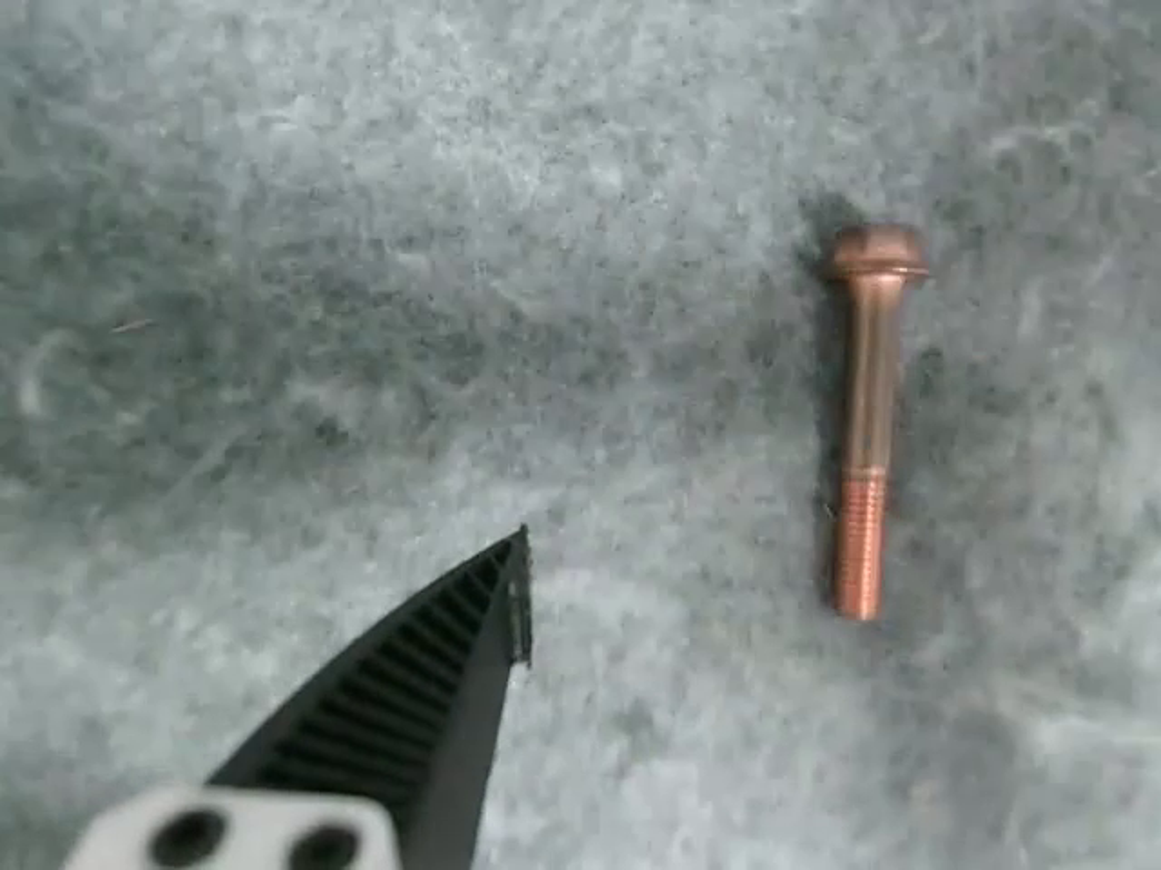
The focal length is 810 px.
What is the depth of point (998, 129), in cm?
17.0
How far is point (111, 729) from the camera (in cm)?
13.2
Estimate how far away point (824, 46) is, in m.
0.162
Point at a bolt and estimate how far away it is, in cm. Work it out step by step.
Pixel: (869, 426)
Edge pixels: (877, 225), (881, 593)
Size in pixels = sqrt((881 - 877)^2 + (593 - 225)^2) = 368 px
True size: about 7.0 cm
Distance from the camera = focal length * true size / size in pixels = 810 * 7.0 / 368 = 15.4 cm
